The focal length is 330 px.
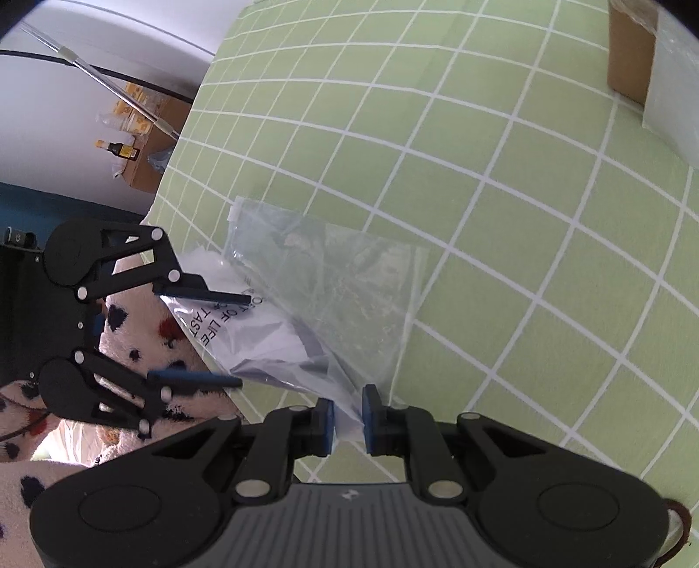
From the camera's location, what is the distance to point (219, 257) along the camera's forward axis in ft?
0.821

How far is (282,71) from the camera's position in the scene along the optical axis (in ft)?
0.717

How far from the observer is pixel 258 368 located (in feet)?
0.568

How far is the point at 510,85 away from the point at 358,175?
105 mm

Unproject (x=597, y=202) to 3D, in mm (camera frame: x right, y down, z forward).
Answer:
(111, -51, 111)

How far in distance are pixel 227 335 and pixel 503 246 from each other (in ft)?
0.562

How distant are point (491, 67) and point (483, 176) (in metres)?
0.072

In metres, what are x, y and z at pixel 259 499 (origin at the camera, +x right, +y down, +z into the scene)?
(-0.018, 0.035, 0.052)

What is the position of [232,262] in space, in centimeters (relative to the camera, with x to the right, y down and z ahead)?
(-9.7, -4.0, 24.2)

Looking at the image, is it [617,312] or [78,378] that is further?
[78,378]

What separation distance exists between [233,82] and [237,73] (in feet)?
0.042

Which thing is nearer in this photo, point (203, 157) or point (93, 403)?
point (93, 403)

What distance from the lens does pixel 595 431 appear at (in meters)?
0.114

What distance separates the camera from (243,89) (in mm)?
248

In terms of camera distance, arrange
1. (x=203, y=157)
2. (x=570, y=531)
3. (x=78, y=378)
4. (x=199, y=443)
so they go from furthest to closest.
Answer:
1. (x=203, y=157)
2. (x=78, y=378)
3. (x=199, y=443)
4. (x=570, y=531)

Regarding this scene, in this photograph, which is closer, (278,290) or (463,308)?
(463,308)

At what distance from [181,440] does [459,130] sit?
0.180 metres

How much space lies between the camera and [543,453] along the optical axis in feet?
0.208

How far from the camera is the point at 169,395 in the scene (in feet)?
0.631

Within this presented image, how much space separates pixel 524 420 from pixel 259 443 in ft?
0.402

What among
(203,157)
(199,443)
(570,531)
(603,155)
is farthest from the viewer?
(203,157)

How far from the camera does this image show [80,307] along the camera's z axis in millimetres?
164

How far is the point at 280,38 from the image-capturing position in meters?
0.223
